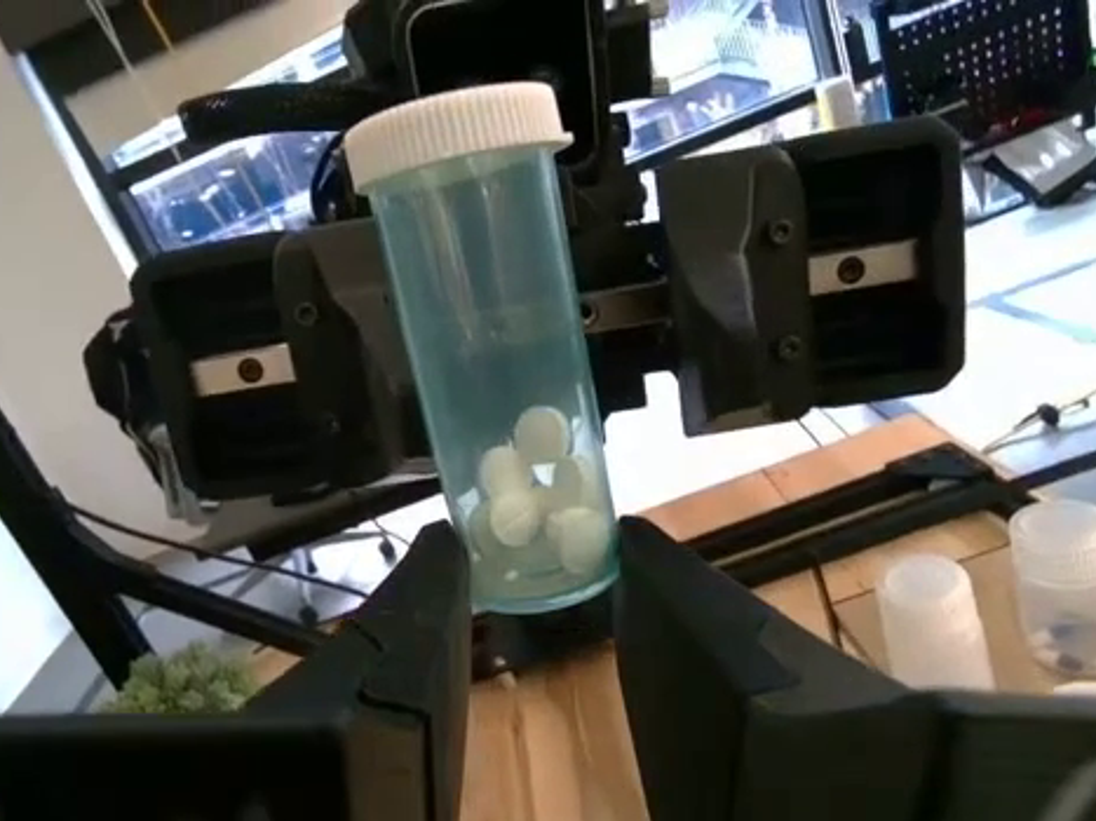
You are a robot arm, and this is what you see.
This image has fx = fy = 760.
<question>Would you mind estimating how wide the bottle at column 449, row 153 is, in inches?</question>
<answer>Approximately 1in</answer>
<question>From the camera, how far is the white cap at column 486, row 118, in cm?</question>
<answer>Approximately 10cm</answer>
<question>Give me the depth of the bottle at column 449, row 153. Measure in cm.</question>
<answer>Approximately 10cm</answer>
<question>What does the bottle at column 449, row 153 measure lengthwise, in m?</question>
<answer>Approximately 0.07m</answer>
